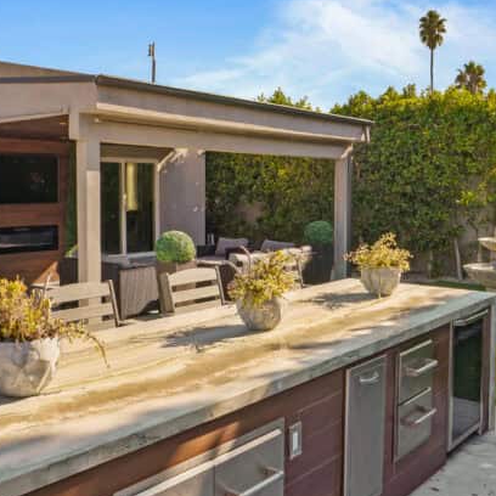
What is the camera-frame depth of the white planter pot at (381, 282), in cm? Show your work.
Opposite edges: (359, 278), (401, 278)
Physical size across the line of sight: about 29.4 cm
Size in pixels = 401 - 359 = 42 px
Focal length: about 620 px
Distance from the camera = focal length * physical size / size in pixels = 620 * 29.4 / 42 = 434.0 cm
